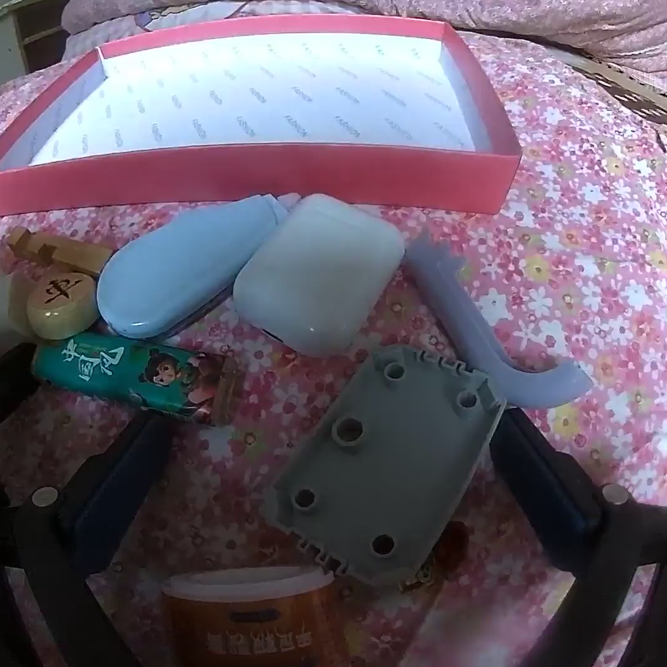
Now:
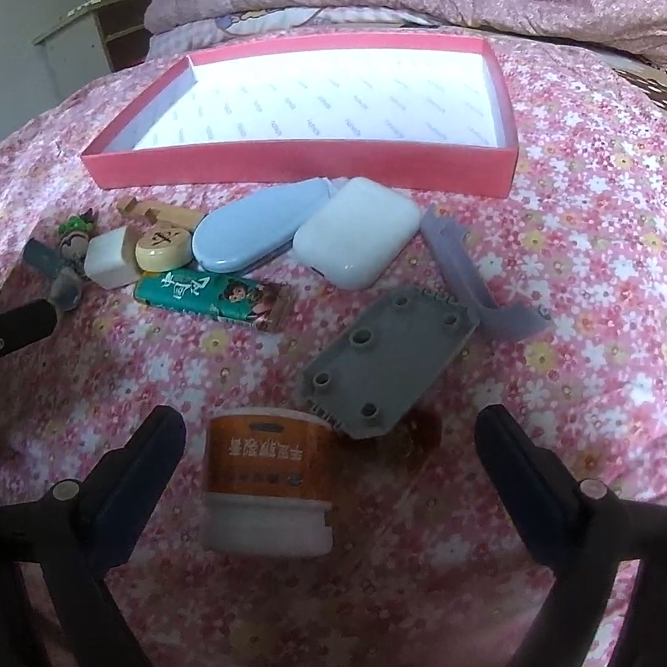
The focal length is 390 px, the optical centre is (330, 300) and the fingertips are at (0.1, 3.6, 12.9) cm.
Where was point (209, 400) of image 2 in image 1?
[149, 519]
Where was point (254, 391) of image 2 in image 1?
[207, 507]
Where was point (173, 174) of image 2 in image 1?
[73, 196]
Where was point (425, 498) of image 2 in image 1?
[453, 614]
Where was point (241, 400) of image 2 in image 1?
[192, 520]
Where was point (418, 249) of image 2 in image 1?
[400, 289]
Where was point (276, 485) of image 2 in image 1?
out of view
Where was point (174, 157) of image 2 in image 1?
[75, 173]
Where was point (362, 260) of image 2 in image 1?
[333, 315]
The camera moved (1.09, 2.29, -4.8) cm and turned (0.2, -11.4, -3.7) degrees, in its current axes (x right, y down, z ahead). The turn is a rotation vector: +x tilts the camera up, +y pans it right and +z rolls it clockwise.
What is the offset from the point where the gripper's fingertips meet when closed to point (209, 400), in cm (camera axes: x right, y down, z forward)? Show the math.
Match in image 1: (149, 519)
Lens distortion: too large to triangulate
Depth by eye ≈ 15.2 cm
Right of the camera ≈ -5.0 cm
Down from the camera ≈ 4.1 cm
Offset = (right, down, depth) - fingertips = (-5.0, 4.1, 15.2) - (0.1, 3.6, 12.9) = (-5.1, 0.5, 2.3) cm
Between the fingers? no
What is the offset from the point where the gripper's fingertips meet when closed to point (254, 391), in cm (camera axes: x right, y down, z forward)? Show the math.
Match in image 1: (207, 507)
Lens distortion: too large to triangulate
Depth by eye ≈ 15.2 cm
Right of the camera = (x - centre x) * depth / focal length = (254 - 330) * 15.2 / 390 = -3.0 cm
Down from the camera = (y - centre y) * depth / focal length = (391 - 300) * 15.2 / 390 = 3.5 cm
Offset = (right, down, depth) - fingertips = (-3.0, 3.5, 15.2) - (0.1, 3.6, 12.9) = (-3.1, -0.1, 2.3) cm
Between the fingers? no
